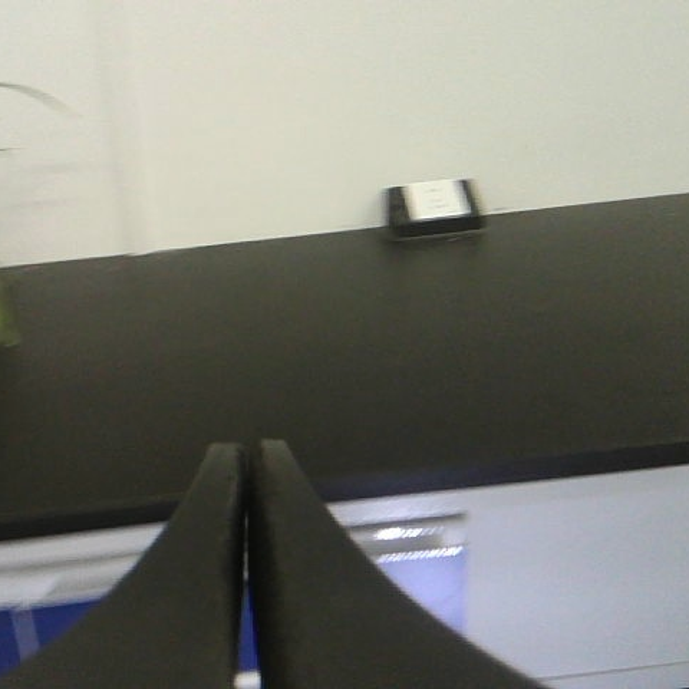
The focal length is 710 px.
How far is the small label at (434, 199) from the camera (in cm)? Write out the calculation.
Actual size: about 9.6 cm
Edge pixels: (406, 203), (466, 196)
Size in the image = sqrt((466 - 406)^2 + (203 - 196)^2) = 60 px
Distance = focal length * actual size / size in the image = 710 * 9.6 / 60 = 113.6 cm
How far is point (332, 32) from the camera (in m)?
1.11
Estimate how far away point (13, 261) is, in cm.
121.7
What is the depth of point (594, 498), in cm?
62.3
